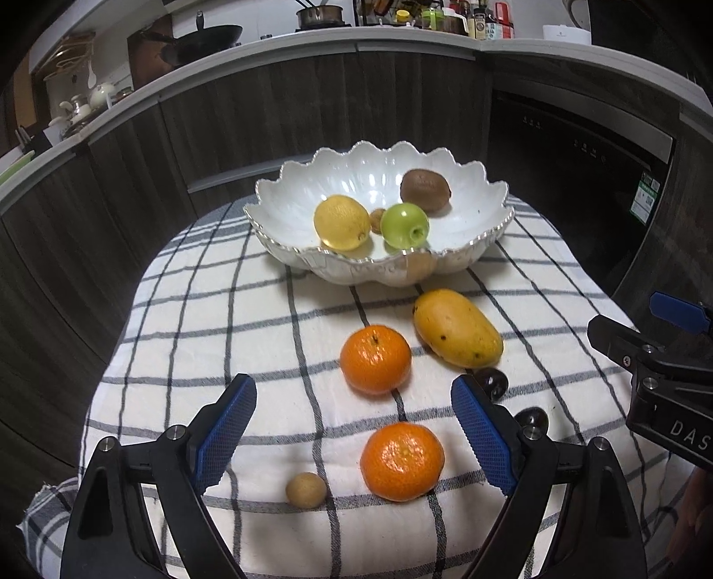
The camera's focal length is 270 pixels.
Operator: Planning a pinch grasp on the lemon at <342, 224>: how wide is it?
Robot: 52 millimetres.
Operator: Tell me the distance between the camera and the white scalloped bowl at <367, 173>.
Robot: 359 millimetres.
Operator: how far is it the lemon at <342, 224> to the small brown fruit at <424, 188>
Robot: 118 millimetres.
